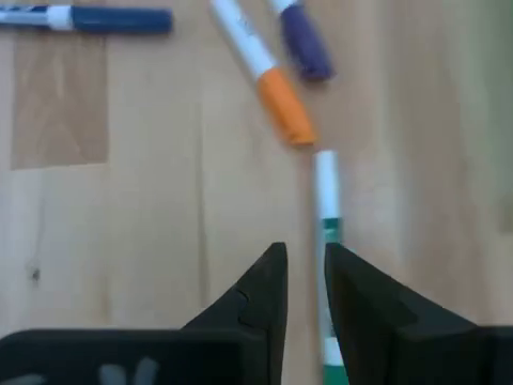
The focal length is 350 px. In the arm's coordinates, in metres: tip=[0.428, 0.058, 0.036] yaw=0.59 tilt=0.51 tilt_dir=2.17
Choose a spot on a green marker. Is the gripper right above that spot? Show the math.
Green marker: pixel (329, 233)
Going straight down, the gripper lands at: (296, 251)
Gap right in the image ≈ 0.014 m
Gap up in the image ≈ 0.008 m
Image right, in the arm's axes = (cos(yaw), sin(yaw)) = (cos(0.59), sin(0.59)) = (0.831, 0.556)
Image up, in the arm's axes = (-sin(yaw), cos(yaw)) = (-0.556, 0.831)
Move = gap right × image right + gap up × image up = 0.014 × (0.831, 0.556) + 0.008 × (-0.556, 0.831) = (0.007, 0.014) m
Target = tip + move = (0.428, 0.058) + (0.007, 0.014) = (0.435, 0.072) m
Length of the move = √(0.007² + 0.014²) = 0.016 m
Lined up (within 0.02 m)? 0.016 < 0.02, so yes
